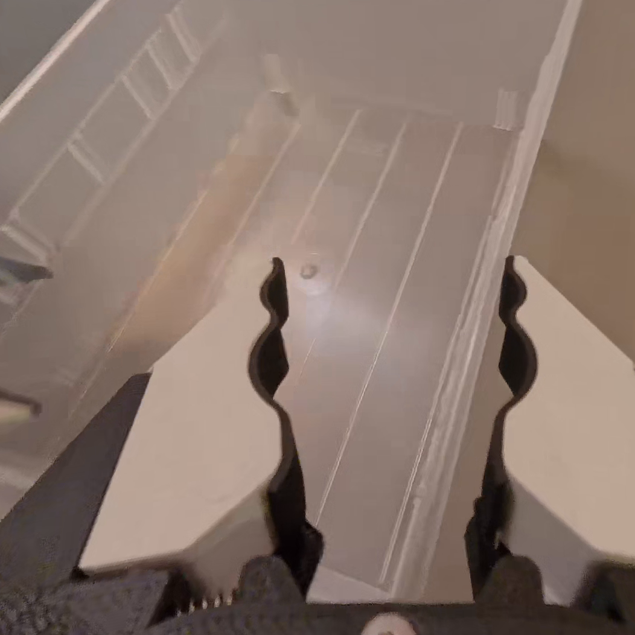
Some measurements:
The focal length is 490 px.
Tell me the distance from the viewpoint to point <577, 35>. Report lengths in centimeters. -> Its depth is about 30.3 centimeters.
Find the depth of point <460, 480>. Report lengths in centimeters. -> Approximately 20.9 centimeters.
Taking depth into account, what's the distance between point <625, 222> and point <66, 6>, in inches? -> About 18.5 inches.
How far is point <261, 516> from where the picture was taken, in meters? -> Its depth is about 0.071 meters.
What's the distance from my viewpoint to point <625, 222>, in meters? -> About 0.239 meters.
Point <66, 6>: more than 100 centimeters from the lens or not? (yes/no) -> No.
